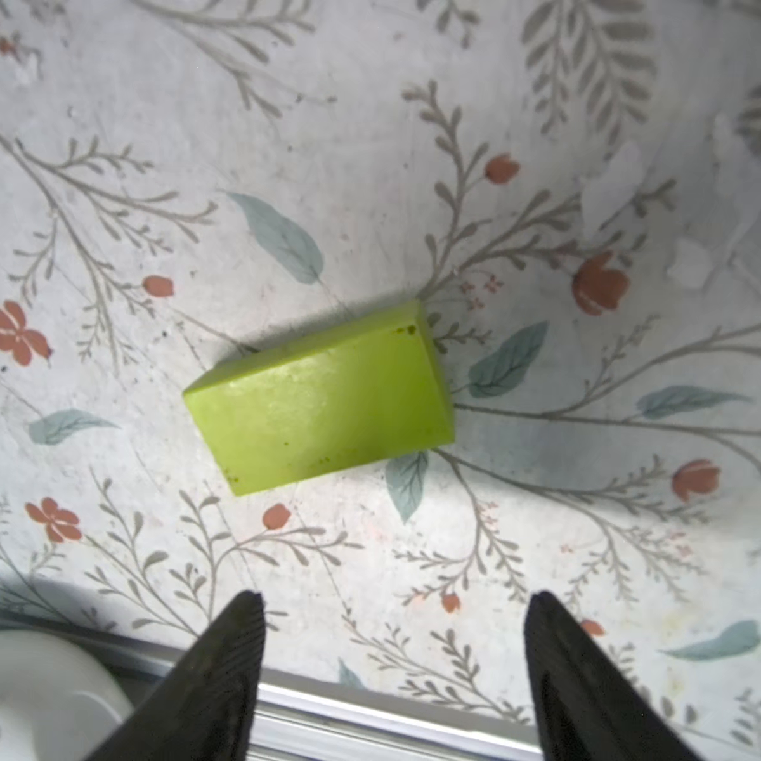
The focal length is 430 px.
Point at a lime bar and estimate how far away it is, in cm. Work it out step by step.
Position in the image: (321, 395)
Endpoints: (205, 442), (440, 368)
Size in pixels = sqrt((440 - 205)^2 + (442 - 368)^2) = 246 px
Real size: about 6.0 cm
Distance from the camera = focal length * real size / size in pixels = 430 * 6.0 / 246 = 10.5 cm
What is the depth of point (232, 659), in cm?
7.2
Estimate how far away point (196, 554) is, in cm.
14.3
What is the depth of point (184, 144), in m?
0.095
